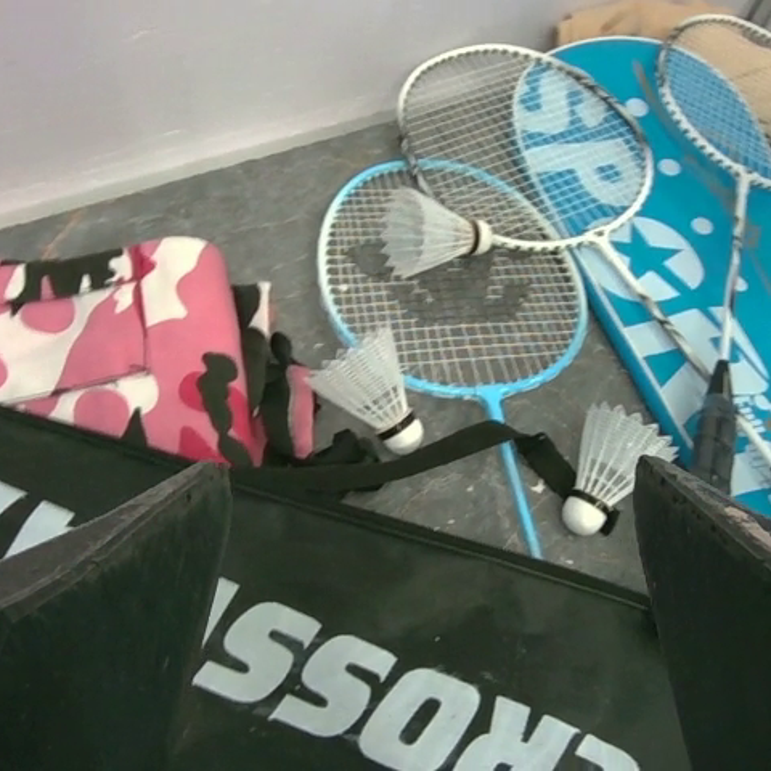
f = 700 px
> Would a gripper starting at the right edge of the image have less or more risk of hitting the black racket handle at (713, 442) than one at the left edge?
more
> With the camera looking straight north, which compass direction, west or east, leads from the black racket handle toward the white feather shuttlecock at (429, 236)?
west
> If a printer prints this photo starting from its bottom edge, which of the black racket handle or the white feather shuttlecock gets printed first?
the black racket handle
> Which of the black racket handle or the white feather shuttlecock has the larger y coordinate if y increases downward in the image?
the black racket handle
